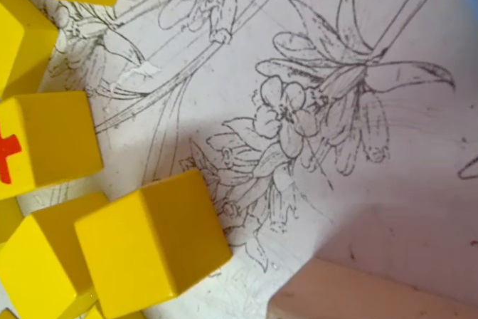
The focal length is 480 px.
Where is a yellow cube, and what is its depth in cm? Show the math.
Position in the image: (155, 245)
Opposite edges: (88, 269), (219, 219)
Size in the image = √((219 − 88)² + (269 − 219)²) = 140 px
True size ≈ 4.0 cm
Depth = focal length × true size / size in the image = 480 × 4.0 / 140 = 13.7 cm
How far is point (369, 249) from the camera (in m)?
0.133
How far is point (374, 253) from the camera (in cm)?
13.2
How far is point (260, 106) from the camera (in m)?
0.145
